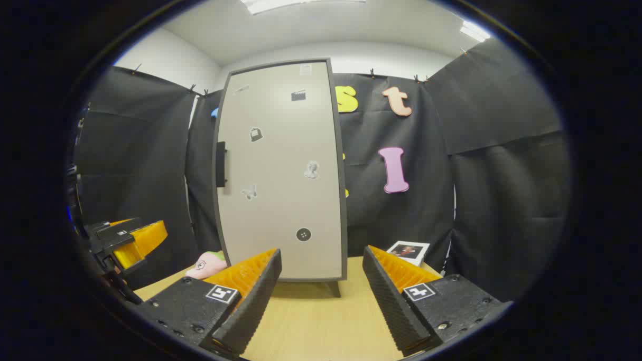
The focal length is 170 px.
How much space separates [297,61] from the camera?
0.426 meters

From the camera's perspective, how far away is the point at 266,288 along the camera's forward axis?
91mm

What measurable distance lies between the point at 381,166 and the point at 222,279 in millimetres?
905

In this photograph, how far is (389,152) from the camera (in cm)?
87.3

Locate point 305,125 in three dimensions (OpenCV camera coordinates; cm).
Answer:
(-3.9, -16.0, 41.7)

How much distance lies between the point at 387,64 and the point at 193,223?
1.904 m

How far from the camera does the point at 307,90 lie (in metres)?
0.422

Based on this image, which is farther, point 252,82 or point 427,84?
point 427,84

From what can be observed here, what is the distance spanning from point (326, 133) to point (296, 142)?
78 millimetres

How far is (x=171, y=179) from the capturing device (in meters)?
0.730

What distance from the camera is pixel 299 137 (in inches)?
16.44

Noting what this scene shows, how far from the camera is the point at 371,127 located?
0.905 meters

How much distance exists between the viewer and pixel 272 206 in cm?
41.6

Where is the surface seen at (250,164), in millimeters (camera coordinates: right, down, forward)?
(-188, -50, 427)

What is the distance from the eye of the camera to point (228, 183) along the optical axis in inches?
16.96

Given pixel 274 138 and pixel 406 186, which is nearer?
pixel 274 138

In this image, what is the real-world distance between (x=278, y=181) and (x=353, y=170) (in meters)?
0.560

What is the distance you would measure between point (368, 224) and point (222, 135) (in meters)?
0.824

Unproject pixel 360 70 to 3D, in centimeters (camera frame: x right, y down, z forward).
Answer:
(28.9, -90.3, 96.4)

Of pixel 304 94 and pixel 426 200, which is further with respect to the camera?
pixel 426 200

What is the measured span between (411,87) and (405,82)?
0.065 m
